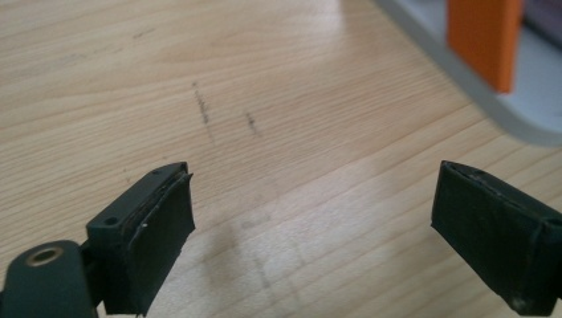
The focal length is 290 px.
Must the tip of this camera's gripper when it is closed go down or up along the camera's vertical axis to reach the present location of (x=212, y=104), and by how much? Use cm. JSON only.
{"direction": "up", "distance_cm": 3.6}

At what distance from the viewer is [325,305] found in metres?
0.106

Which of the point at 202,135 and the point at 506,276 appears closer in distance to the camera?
the point at 506,276

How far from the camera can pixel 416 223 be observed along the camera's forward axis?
119mm

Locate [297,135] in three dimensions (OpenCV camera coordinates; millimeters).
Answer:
(8, -11, 140)

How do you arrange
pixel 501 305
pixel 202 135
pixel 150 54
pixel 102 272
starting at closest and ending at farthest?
pixel 102 272 < pixel 501 305 < pixel 202 135 < pixel 150 54

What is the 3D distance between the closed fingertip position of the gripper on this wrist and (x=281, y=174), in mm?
20

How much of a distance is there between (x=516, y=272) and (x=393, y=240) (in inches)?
2.06

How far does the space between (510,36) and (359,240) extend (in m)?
0.107

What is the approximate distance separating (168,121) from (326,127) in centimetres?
8.0

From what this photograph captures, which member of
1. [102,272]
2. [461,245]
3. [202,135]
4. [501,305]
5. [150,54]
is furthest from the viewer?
[150,54]

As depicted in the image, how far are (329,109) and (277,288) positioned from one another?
0.088 m

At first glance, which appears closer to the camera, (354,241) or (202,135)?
(354,241)

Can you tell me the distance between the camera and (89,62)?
0.167 m

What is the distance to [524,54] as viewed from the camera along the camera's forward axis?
14.8 cm

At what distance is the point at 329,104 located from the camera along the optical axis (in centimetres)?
14.9

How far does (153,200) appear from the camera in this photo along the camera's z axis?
0.071 m

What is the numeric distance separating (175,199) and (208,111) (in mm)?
78

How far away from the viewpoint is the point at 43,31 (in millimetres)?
181

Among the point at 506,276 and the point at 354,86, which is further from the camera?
the point at 354,86

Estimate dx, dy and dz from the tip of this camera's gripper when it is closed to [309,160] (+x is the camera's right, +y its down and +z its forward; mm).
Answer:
(3, -7, 20)

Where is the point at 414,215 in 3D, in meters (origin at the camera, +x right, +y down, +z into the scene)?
(0.056, 0.024, 0.121)

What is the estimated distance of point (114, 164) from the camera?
13.6 cm

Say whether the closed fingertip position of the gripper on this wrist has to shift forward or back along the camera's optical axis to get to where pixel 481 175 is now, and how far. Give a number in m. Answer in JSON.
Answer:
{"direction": "back", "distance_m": 0.035}

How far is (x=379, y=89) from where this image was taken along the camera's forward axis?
152mm

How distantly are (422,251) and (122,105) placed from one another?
159 mm

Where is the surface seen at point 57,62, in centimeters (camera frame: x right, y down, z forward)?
(-13.2, -5.7, 16.8)
